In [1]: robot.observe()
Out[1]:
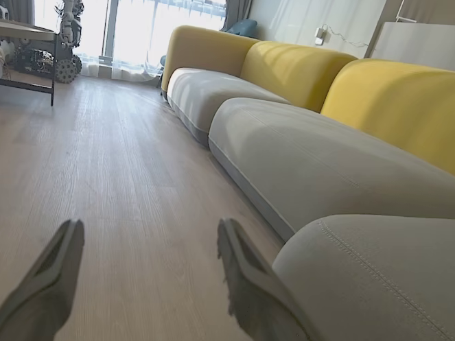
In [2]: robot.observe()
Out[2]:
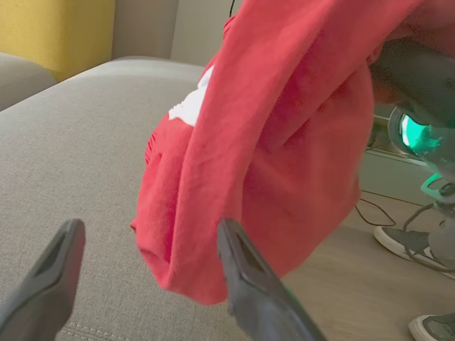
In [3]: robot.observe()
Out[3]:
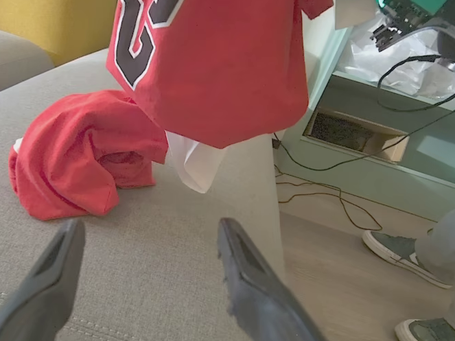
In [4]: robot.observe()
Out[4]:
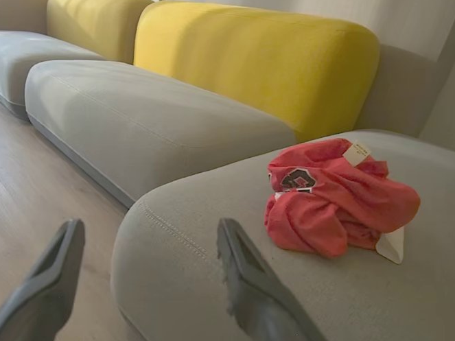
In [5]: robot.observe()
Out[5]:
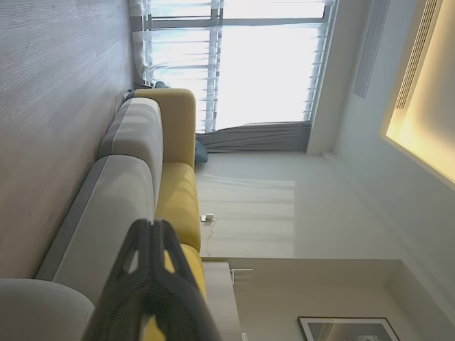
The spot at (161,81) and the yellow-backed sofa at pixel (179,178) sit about 1.60 m from each other.
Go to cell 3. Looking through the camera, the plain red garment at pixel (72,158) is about 0.30 m away.
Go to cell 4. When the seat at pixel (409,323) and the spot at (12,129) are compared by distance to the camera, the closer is the seat at pixel (409,323).
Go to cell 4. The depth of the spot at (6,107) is 1.80 m.
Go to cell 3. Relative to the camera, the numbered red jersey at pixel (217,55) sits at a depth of 0.23 m.
